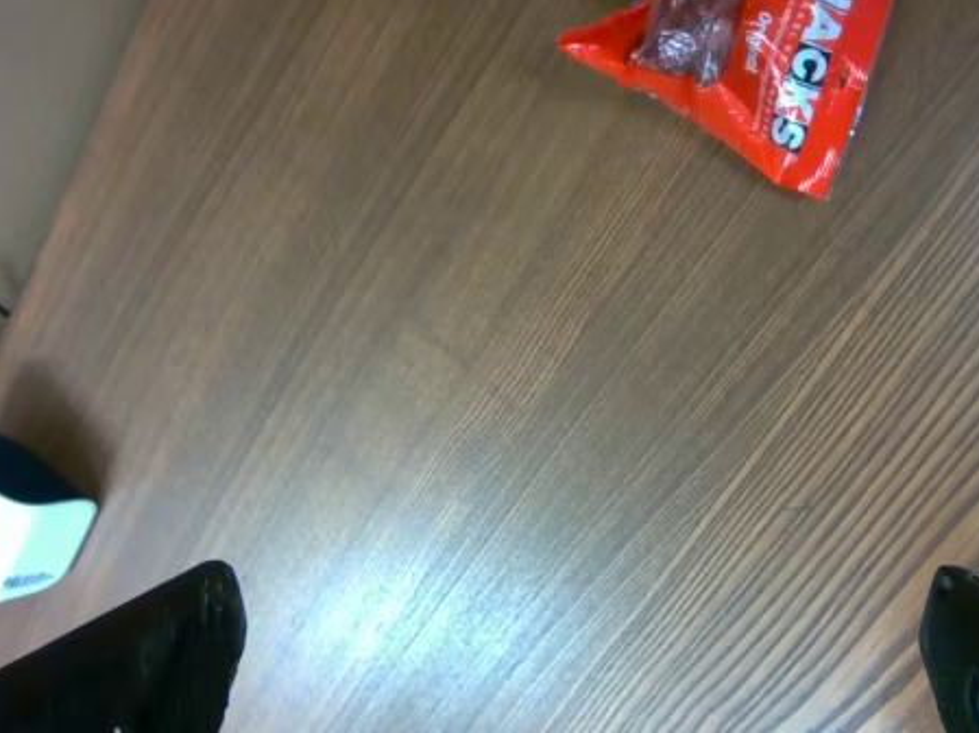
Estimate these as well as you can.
In gripper-forward terms, how far away is the snack packet from the tips? (Unit: cm) Roughly is fine.
Answer:
31
Measure the sideways offset of the snack packet from the jaws. (Unit: cm) Roughly is fine. Positive means right.
Answer:
8
In the picture from the camera on the wrist, what's the up/down difference between the snack packet and the gripper's direction line? (Unit: cm) Roughly is fine. Count up as positive.
Answer:
6
